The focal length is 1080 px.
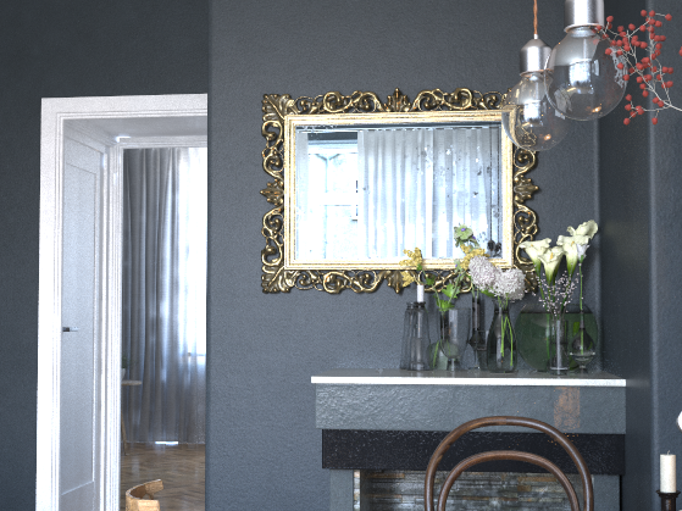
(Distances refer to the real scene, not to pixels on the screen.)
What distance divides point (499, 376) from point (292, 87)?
1.42 m

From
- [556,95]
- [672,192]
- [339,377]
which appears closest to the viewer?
[556,95]

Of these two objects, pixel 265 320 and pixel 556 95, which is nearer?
pixel 556 95

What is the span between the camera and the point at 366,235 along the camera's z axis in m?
4.12

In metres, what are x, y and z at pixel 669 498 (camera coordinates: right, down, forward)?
(0.65, 0.48, 2.16)

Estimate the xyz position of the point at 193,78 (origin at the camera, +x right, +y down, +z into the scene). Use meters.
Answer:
(-0.74, -0.89, 5.44)

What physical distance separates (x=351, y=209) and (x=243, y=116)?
57 centimetres

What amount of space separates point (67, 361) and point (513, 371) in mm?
2885

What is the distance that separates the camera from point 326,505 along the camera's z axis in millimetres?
4098

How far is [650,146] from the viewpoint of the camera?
295cm

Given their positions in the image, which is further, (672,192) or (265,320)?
(265,320)

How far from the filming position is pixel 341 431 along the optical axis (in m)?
3.52

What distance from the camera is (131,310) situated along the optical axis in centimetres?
1009

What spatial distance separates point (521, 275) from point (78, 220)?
2934mm

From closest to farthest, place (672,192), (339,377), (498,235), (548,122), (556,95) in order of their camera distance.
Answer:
1. (556,95)
2. (548,122)
3. (672,192)
4. (339,377)
5. (498,235)

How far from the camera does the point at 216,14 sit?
4.26m

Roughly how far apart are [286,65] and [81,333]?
2442 millimetres

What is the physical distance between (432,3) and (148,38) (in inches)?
73.7

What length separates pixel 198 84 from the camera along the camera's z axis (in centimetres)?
543

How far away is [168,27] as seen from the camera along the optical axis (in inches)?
215

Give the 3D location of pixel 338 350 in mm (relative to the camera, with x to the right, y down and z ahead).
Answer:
(-10, 364, 4129)

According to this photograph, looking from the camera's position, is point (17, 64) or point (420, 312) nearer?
point (420, 312)

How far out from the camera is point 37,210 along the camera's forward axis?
5492 mm
